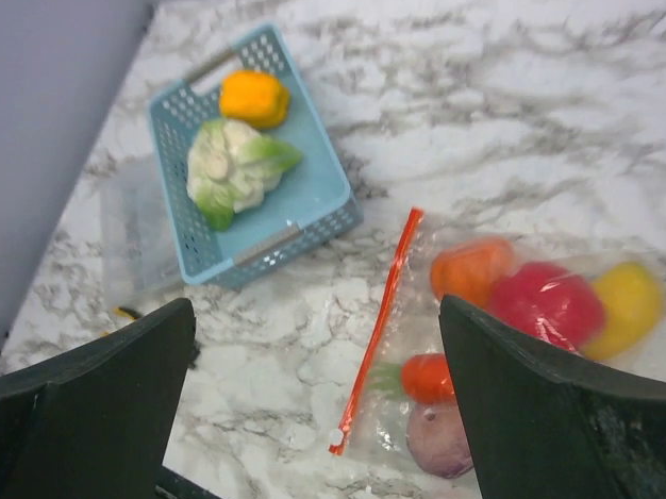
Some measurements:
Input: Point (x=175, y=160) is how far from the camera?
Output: Approximately 558 millimetres.
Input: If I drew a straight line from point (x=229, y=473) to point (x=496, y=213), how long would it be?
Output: Somewhere around 406 millimetres.
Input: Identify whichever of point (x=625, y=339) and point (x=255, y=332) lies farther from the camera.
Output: Point (x=255, y=332) is further.
